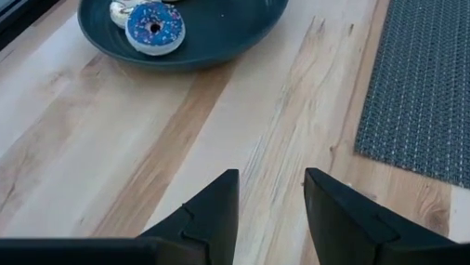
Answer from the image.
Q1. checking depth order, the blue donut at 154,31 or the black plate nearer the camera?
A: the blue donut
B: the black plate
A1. A

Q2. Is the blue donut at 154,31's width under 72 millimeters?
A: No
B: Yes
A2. B

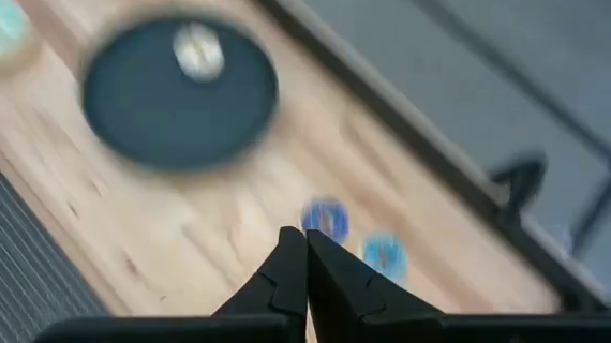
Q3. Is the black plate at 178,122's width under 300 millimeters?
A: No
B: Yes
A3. B

